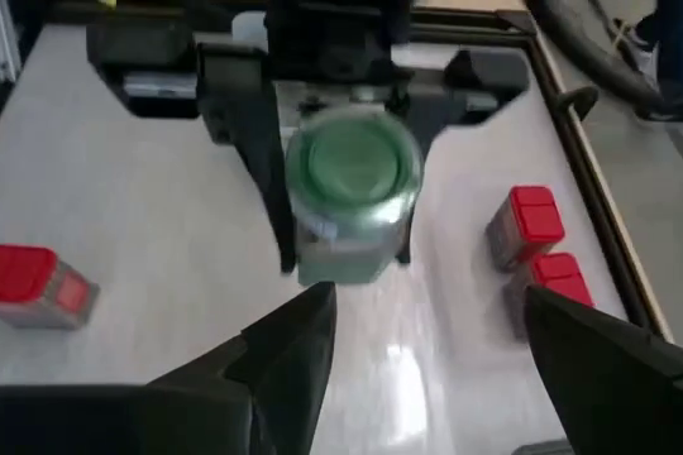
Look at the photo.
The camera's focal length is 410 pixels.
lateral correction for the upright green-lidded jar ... left
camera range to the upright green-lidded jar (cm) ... 13.2
